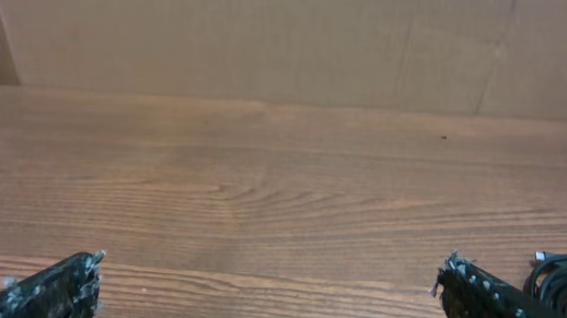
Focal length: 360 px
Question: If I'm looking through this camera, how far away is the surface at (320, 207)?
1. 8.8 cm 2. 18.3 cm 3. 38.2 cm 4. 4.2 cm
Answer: 3

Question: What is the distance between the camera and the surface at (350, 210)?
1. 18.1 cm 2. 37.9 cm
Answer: 2

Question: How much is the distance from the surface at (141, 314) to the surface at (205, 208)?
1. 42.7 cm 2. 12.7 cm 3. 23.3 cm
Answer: 2

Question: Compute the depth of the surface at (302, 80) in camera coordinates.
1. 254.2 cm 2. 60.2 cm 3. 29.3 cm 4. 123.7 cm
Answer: 2

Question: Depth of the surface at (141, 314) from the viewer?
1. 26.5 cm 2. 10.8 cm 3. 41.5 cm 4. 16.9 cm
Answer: 1

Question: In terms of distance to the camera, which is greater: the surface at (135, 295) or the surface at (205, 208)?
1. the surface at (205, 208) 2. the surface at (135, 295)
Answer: 1

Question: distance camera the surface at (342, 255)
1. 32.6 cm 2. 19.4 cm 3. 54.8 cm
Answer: 1

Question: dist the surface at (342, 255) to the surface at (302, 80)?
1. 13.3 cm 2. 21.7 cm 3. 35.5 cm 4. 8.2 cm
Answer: 3

